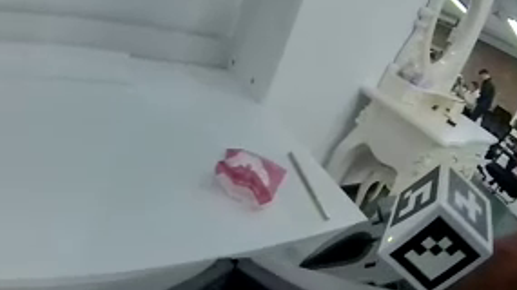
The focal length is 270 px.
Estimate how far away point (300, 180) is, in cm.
43.2
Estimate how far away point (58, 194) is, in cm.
27.1
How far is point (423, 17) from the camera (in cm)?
106.3
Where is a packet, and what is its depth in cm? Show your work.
Location: (249, 174)
Edge pixels: (217, 161), (276, 191)
Apparent size = √((276 − 217)² + (191 − 161)²) = 66 px
Actual size ≈ 8.7 cm
Distance = focal length × actual size / apparent size = 270 × 8.7 / 66 = 35.6 cm
